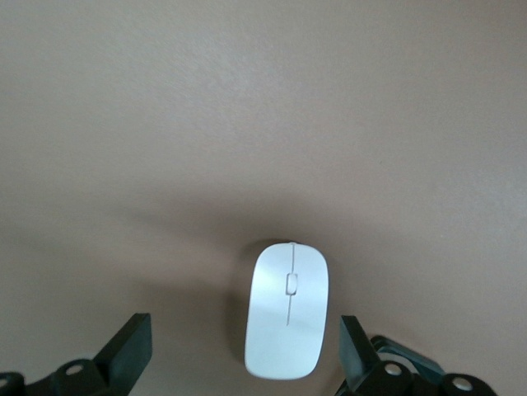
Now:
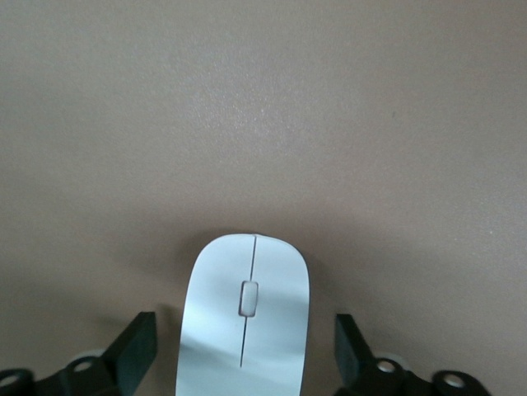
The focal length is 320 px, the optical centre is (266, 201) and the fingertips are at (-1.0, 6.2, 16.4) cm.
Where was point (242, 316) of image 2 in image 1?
[288, 295]
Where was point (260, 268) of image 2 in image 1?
[298, 265]
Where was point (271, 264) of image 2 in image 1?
[304, 263]
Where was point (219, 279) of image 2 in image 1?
[273, 272]
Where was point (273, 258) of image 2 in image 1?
[306, 259]
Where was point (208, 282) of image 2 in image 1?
[266, 273]
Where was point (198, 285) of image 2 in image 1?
[260, 275]
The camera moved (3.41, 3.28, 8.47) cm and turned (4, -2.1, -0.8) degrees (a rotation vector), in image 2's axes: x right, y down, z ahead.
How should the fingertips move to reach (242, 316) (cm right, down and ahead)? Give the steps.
Same point in image 1: (288, 295)
Lens distortion: small
Corrected for the turn = (288, 295) rotated by (-4, 2.1, 0.8) degrees = (299, 321)
Parallax in x = 299 − 242 = 57 px
Pixels from centre = 299 − 266 = 33 px
Depth = (focal length × move right − pixels from centre × move ahead) ÷ parallax = (320 × 3.41 − 33 × 8.47) ÷ 57 = (1091.2 − 279.51) ÷ 57 = 811.69 ÷ 57 = 14.2 cm
Right of the camera = (x − centre x) × depth ÷ focal length = (242 − 266) × 14.2 ÷ 320 = -1.1 cm
Down from the camera = (y − centre y) × depth ÷ focal length = (316 − 201) × 14.2 ÷ 320 = 5.1 cm
Offset = (right, down, depth) − fingertips = (-1.1, 5.1, 14.2) − (-1.0, 6.2, 16.4) = (-0.1, -1.1, -2.2) cm
If I closed now, would that point be between the fingertips? maybe
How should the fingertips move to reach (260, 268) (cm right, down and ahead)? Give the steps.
Same point in image 1: (298, 265)
Lens distortion: small
Corrected for the turn = (298, 265) rotated by (-4, 2.1, 0.8) degrees = (309, 289)
Parallax in x = 309 − 260 = 49 px
Pixels from centre = 309 − 266 = 43 px
Depth = (focal length × move right − pixels from centre × move ahead) ÷ parallax = (320 × 3.41 − 43 × 8.47) ÷ 49 = (1091.2 − 364.21) ÷ 49 = 726.99 ÷ 49 = 14.8 cm
Right of the camera = (x − centre x) × depth ÷ focal length = (260 − 266) × 14.8 ÷ 320 = -0.3 cm
Down from the camera = (y − centre y) × depth ÷ focal length = (268 − 201) × 14.8 ÷ 320 = 3.1 cm
Offset = (right, down, depth) − fingertips = (-0.3, 3.1, 14.8) − (-1.0, 6.2, 16.4) = (0.7, -3.1, -1.6) cm
If I closed now, would that point be between the fingertips? no
